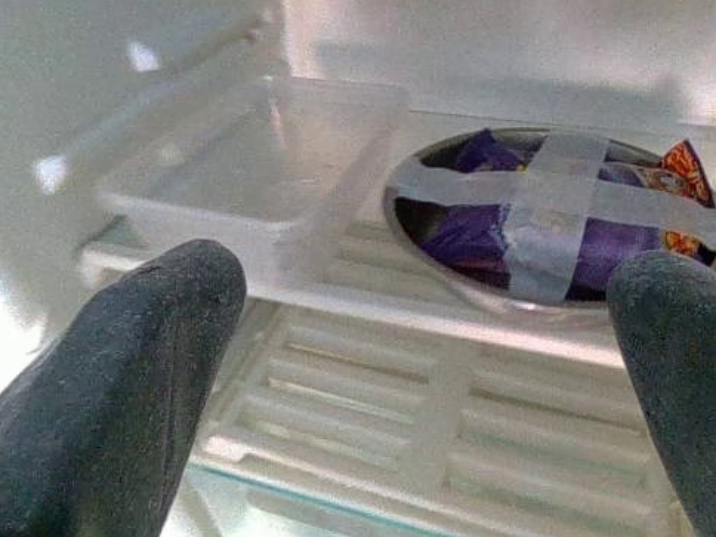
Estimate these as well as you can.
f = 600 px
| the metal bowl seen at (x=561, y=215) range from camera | 26.4 cm |
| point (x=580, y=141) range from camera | 32.4 cm |
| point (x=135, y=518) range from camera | 6.8 cm |
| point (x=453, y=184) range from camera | 29.8 cm |
